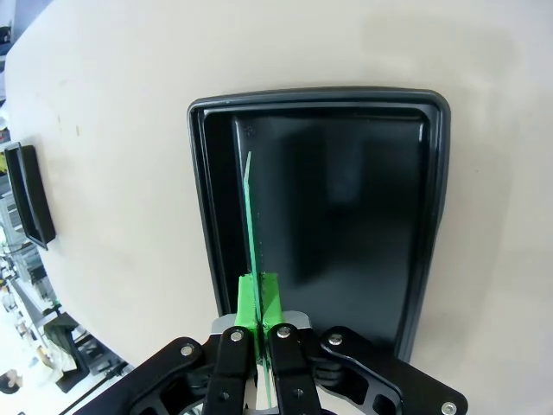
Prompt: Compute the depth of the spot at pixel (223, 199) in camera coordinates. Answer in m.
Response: 0.197 metres

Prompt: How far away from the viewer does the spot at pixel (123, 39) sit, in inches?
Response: 8.7 inches

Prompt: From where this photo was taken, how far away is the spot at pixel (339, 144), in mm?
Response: 165 millimetres

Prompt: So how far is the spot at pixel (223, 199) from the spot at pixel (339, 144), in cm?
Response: 8.0 centimetres

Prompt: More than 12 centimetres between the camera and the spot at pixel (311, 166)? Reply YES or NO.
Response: YES

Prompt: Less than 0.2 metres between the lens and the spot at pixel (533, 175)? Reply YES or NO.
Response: YES

